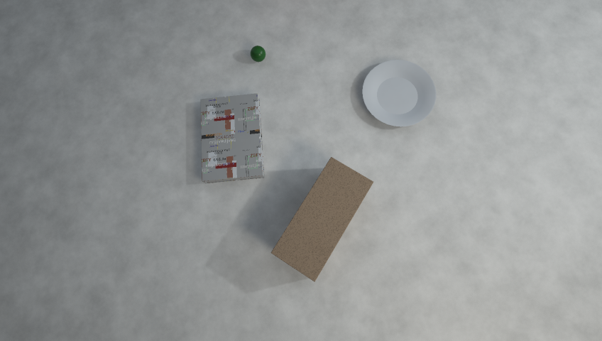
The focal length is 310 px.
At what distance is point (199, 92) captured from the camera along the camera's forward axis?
817mm

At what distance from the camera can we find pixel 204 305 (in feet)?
2.289

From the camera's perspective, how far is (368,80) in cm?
78.6

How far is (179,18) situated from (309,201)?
2.104 feet

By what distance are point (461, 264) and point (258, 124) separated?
0.562 metres

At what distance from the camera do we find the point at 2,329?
2.307 ft

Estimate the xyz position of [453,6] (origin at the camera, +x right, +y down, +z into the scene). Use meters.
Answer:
(0.410, -0.440, 0.845)

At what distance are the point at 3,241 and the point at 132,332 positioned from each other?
1.287 ft

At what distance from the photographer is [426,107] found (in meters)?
0.766

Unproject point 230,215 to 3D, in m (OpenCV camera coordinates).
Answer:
(-0.167, 0.106, 0.741)

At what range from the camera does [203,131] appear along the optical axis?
2.500 ft

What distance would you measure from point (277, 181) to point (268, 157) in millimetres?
64

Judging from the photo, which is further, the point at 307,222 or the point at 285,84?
the point at 285,84

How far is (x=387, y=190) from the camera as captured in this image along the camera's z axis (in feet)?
2.427

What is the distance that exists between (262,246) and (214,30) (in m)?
0.594

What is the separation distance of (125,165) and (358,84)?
62.1cm

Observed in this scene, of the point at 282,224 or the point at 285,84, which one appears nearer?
the point at 282,224

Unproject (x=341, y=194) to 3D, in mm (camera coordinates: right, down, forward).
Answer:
(82, 49, 644)

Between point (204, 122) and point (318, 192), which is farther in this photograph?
point (204, 122)

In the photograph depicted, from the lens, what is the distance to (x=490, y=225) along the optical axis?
0.712 meters

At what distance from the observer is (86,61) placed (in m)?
0.852
